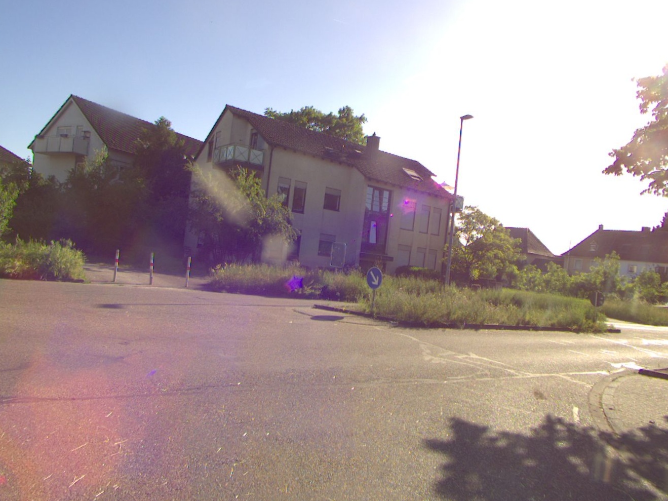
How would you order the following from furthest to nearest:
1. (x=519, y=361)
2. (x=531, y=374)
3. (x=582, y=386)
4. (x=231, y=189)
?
(x=231, y=189) > (x=519, y=361) > (x=531, y=374) > (x=582, y=386)

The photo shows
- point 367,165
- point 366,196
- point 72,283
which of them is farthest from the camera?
point 367,165

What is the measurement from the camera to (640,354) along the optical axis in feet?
44.7

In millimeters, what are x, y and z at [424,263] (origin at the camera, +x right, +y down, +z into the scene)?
(6169, 860, 34070)

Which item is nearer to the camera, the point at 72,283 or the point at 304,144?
the point at 72,283

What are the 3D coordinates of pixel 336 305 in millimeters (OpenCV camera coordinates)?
(84, 1790, 16968)

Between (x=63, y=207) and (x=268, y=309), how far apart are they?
2158 cm

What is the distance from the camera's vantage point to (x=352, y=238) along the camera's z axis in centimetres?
3114

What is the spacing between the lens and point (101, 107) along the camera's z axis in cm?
4069

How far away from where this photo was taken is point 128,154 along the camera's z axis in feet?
124

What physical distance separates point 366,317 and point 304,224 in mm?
17303

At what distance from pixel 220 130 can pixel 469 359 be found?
26.4 meters

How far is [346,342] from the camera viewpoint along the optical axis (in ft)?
30.5

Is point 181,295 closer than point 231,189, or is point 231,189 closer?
point 181,295

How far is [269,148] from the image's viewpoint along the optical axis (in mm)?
28469

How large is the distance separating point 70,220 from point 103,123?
13.7 meters

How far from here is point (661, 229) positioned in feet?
255

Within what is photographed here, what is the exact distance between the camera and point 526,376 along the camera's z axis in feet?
27.9

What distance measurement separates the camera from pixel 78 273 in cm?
1416

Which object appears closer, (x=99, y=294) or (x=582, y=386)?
(x=582, y=386)

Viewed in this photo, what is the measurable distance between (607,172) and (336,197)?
21.8 metres

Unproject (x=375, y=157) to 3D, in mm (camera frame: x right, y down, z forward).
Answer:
(2877, -6256, 35014)

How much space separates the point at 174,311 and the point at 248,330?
1917mm
